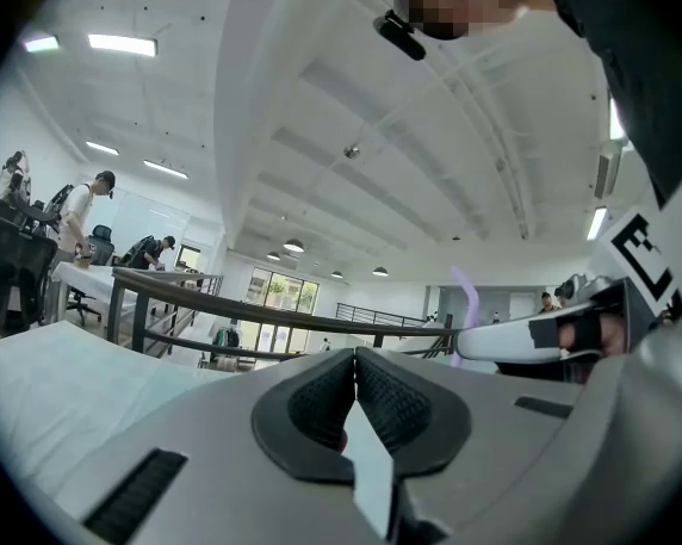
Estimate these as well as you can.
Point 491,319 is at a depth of 4.38 m.
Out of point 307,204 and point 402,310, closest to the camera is point 307,204.
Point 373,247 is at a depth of 6.62 m.
